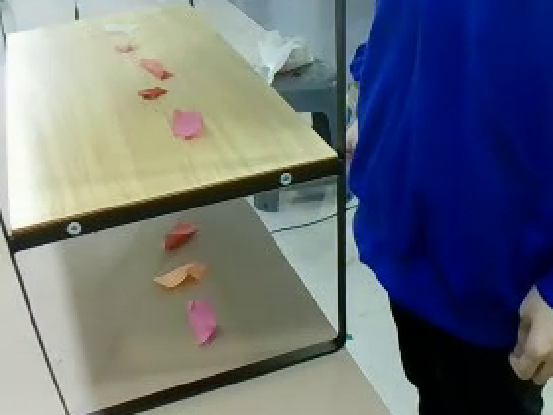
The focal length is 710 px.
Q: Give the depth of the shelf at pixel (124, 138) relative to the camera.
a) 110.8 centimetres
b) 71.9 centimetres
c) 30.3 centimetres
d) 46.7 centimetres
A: d) 46.7 centimetres
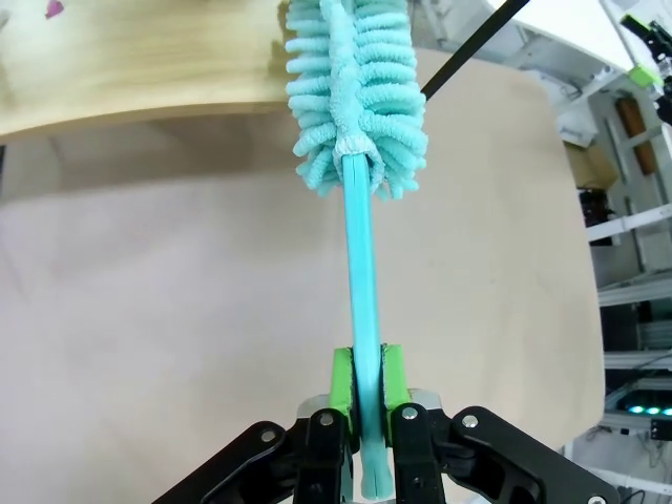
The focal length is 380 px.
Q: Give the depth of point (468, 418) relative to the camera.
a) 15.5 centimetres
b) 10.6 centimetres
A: b) 10.6 centimetres
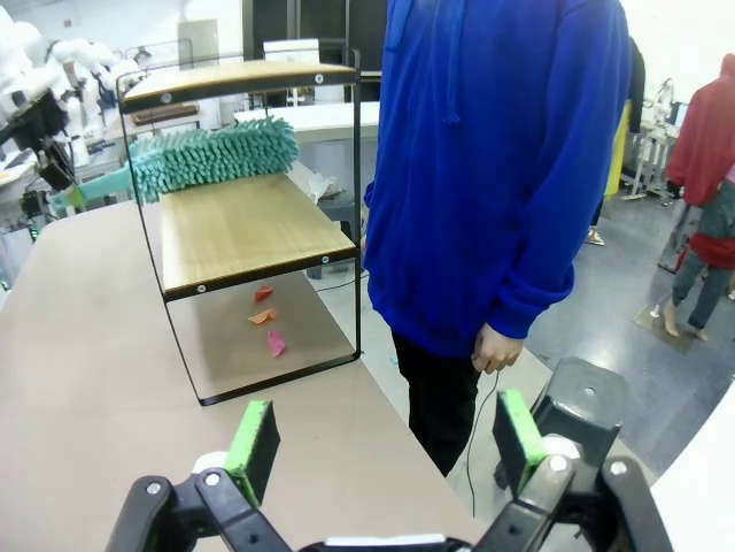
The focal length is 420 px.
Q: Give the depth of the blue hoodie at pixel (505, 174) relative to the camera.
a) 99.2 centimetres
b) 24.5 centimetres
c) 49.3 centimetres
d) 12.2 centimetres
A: c) 49.3 centimetres
